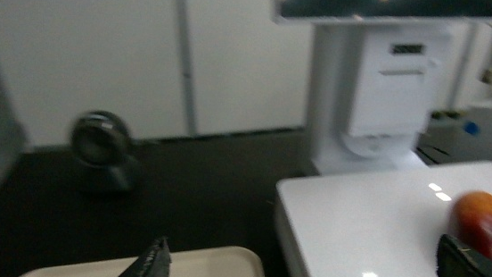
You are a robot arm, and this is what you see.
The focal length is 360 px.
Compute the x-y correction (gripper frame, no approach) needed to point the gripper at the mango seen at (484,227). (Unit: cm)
Shift 20.3 centimetres to the right and 15.7 centimetres down.
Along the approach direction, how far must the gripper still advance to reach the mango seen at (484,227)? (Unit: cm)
About 19.6 centimetres along the axis.
